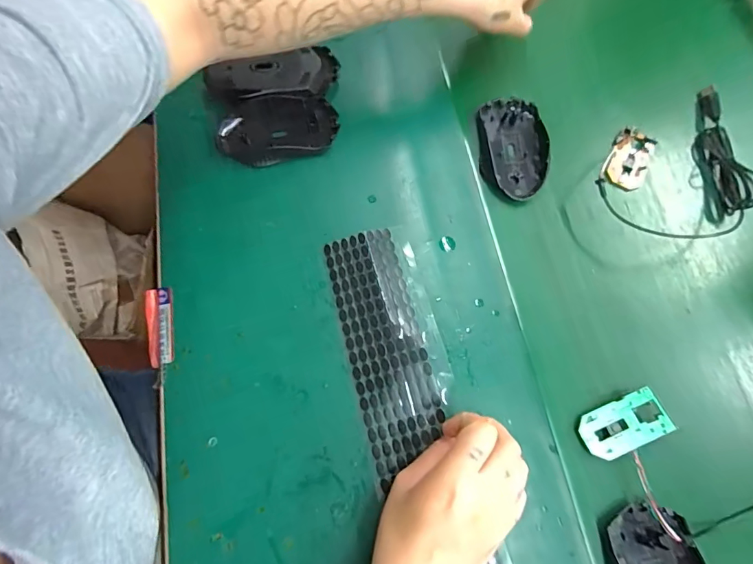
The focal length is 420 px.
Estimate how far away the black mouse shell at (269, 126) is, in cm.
40.0
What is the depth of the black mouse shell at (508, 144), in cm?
41.2
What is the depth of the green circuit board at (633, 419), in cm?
33.1
